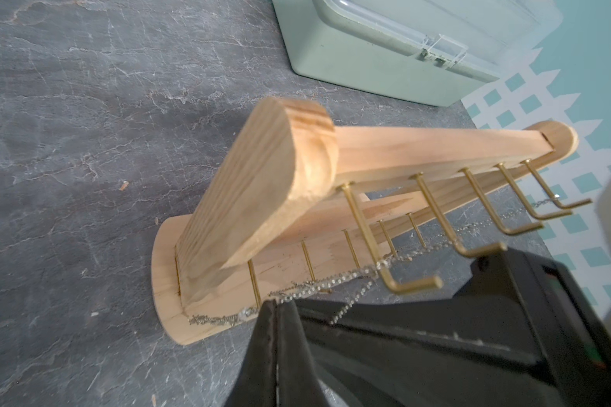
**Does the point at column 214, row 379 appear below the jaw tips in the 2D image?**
Yes.

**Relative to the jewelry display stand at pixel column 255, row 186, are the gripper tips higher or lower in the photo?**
Lower.

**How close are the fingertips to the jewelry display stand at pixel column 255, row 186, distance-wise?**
About 5.3 cm.

